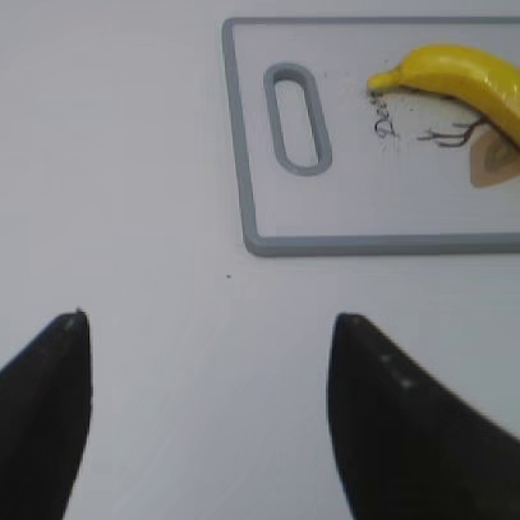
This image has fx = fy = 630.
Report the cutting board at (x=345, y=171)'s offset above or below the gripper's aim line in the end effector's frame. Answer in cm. down: 6.4cm
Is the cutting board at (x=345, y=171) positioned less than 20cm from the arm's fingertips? nope
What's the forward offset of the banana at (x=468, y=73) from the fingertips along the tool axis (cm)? 35.6cm
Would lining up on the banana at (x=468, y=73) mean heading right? yep
